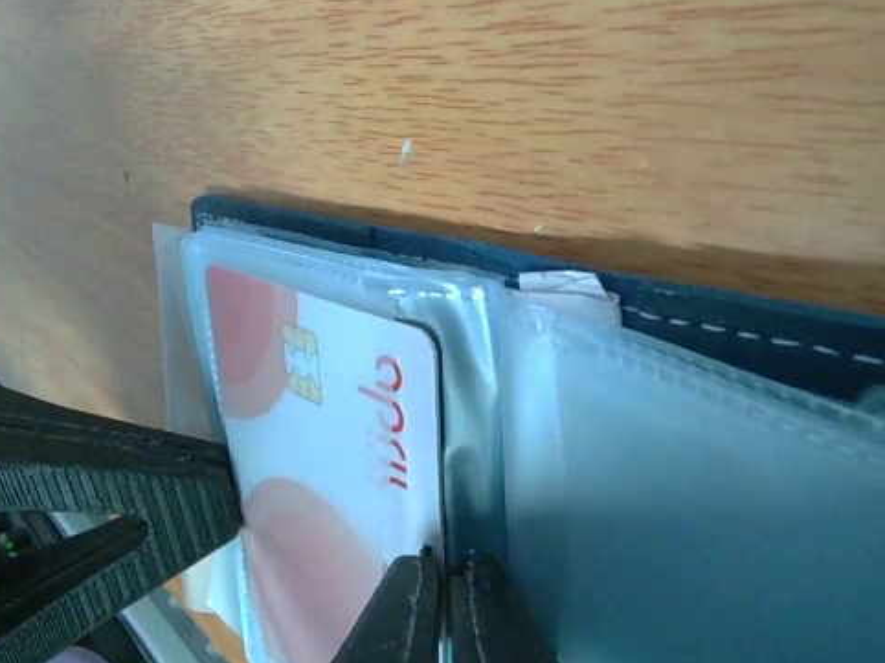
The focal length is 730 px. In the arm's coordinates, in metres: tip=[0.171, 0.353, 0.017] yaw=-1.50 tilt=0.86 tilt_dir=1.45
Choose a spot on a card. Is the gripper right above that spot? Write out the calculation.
Card: at (325, 384)
Going straight down, the gripper lands at: (486, 571)
Error right in the picture ≈ -0.020 m
Error up in the picture ≈ 0.024 m
Picture right, in the arm's axes = (cos(yaw), sin(yaw)) = (cos(-1.50), sin(-1.50)) = (0.071, -0.997)
Picture up, in the arm's axes = (-sin(yaw), cos(yaw)) = (0.997, 0.071)
Move = error right × picture right + error up × picture up = -0.020 × (0.071, -0.997) + 0.024 × (0.997, 0.071) = (0.023, 0.022) m
Target = tip + move = (0.171, 0.353) + (0.023, 0.022) = (0.194, 0.375) m
Distance to move = √(0.023² + 0.022²) = 0.032 m
Lined up (within 0.02 m)? 0.032 ≥ 0.02, so no
